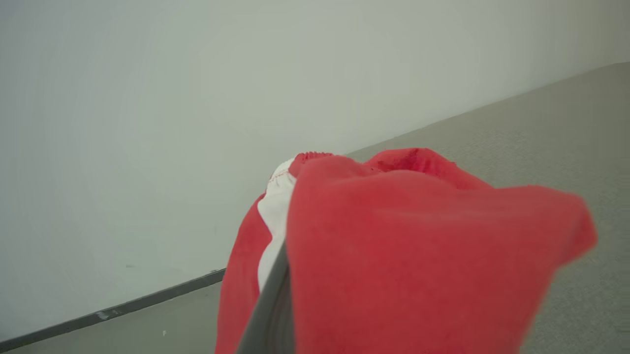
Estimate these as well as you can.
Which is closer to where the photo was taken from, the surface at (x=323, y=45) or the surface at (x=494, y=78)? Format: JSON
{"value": "surface at (x=323, y=45)"}
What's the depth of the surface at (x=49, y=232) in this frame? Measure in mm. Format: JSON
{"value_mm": 544}
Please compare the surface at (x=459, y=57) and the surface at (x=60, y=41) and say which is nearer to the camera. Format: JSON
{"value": "surface at (x=60, y=41)"}
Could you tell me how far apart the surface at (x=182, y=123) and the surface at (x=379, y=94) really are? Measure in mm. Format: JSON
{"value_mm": 424}
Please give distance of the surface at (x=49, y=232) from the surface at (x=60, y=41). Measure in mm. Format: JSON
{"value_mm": 450}
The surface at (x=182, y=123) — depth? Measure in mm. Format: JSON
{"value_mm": 487}
